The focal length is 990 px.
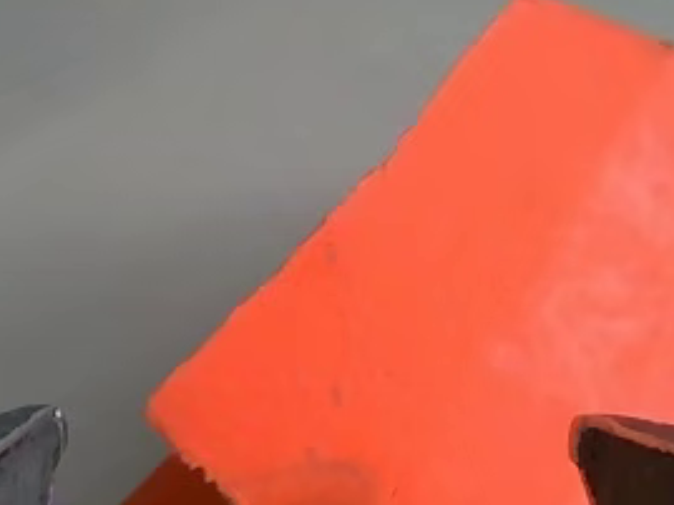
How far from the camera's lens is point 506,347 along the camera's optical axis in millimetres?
124

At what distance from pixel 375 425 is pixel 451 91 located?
59mm

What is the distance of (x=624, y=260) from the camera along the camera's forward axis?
0.491 ft

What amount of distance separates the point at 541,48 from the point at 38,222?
0.380 feet

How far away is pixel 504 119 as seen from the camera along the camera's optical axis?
0.484 feet

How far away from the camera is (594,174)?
150 millimetres

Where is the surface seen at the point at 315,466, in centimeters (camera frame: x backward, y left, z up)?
(-11.1, 0.3, -2.4)

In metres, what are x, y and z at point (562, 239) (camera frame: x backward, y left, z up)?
(-0.138, -0.030, 0.002)

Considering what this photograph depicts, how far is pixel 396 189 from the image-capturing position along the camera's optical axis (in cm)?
13.8

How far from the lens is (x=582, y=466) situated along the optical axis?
0.12m

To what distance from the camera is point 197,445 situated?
10.9 centimetres

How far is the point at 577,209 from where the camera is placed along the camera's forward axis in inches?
5.65

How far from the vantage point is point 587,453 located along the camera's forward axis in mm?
119

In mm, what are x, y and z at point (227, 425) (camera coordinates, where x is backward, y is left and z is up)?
(-110, 12, -20)
